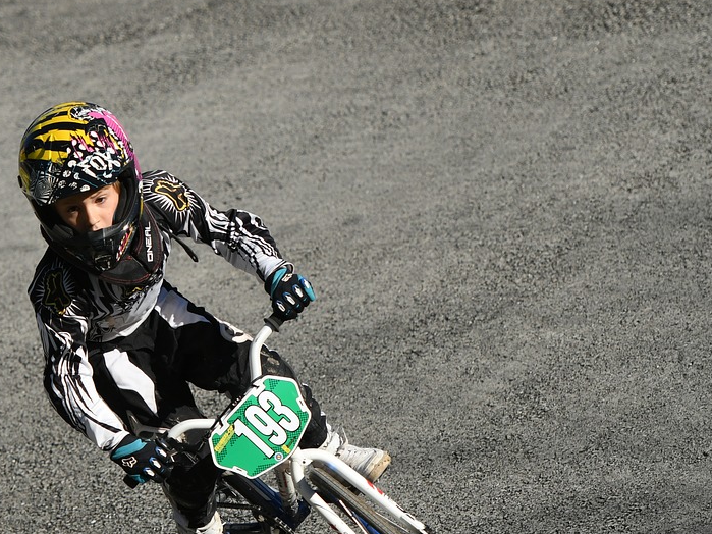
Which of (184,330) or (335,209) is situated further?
(335,209)

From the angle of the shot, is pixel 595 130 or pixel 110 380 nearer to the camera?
pixel 110 380

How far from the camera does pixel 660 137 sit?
16.8m

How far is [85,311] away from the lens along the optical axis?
9.52 meters

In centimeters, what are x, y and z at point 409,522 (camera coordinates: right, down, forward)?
(21, 99, 937)

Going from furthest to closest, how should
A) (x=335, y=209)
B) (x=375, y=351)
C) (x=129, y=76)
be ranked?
(x=129, y=76)
(x=335, y=209)
(x=375, y=351)

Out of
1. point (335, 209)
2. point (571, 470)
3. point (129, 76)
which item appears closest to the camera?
point (571, 470)

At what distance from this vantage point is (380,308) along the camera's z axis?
48.7 ft

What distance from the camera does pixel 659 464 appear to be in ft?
38.1

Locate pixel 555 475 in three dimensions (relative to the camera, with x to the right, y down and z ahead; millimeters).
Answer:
(963, 1006, 11701)

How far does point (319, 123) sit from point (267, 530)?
26.7ft

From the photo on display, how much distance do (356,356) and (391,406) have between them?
3.26ft

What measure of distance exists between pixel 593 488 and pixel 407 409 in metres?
1.85

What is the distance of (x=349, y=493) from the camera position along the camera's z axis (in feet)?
30.3

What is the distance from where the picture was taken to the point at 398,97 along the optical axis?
61.7 feet

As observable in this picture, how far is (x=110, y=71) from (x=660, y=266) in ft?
23.3

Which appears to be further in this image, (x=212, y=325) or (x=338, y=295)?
(x=338, y=295)

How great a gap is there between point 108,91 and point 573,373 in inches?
301

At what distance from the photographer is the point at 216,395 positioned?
13812 millimetres

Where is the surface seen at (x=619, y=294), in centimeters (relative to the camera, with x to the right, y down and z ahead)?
(155, 16, 1427)

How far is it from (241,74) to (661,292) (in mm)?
6605

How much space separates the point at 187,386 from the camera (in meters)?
10.3

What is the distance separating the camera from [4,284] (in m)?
16.4
